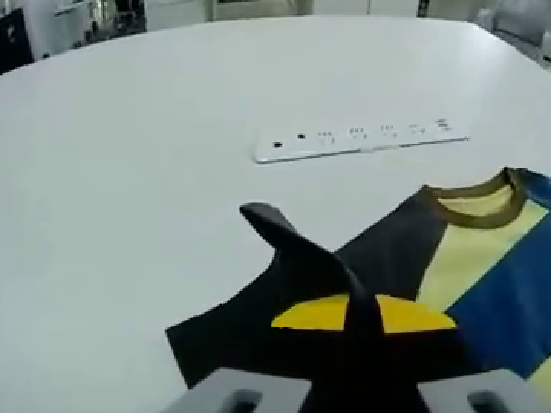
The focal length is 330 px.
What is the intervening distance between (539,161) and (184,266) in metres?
0.455

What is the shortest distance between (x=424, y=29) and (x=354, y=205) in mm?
693

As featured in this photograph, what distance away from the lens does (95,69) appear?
0.625 meters

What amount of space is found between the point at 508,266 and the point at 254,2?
4723mm

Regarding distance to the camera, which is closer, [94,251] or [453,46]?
[94,251]

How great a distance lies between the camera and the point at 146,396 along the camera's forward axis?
202 mm

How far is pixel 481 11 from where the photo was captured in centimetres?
190.3

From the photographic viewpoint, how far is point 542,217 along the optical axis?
263 millimetres

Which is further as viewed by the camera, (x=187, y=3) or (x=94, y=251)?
(x=187, y=3)

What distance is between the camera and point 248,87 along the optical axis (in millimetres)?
493

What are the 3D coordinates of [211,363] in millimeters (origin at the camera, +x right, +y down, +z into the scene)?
(-50, 109, 205)

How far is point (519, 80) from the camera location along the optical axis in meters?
0.504

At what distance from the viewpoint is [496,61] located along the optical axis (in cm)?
56.9

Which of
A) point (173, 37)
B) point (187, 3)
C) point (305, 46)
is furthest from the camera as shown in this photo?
point (187, 3)

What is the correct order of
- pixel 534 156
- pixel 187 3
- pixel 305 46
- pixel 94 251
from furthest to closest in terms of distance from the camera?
pixel 187 3
pixel 305 46
pixel 534 156
pixel 94 251

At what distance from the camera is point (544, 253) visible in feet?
0.768

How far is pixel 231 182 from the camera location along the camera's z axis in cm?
34.9

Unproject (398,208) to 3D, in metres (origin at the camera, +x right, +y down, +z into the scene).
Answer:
(0.120, 0.004, 0.302)

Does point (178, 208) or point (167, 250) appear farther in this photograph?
point (178, 208)

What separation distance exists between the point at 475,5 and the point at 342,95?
2926mm

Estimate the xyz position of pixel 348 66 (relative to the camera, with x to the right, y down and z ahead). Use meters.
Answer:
(0.124, -0.252, 0.534)

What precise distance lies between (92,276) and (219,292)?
13.4 cm

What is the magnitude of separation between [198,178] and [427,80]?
423 mm
